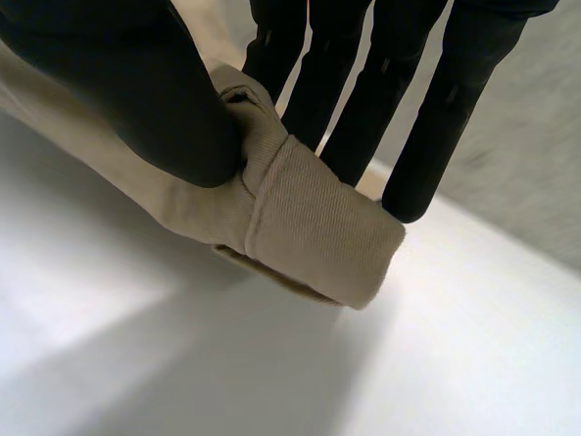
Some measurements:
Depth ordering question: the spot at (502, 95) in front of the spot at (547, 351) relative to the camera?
No
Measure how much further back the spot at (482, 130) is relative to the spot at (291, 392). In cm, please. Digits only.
27.7
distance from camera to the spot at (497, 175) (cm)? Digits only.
53.5
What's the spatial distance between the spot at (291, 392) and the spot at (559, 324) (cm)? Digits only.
34.2
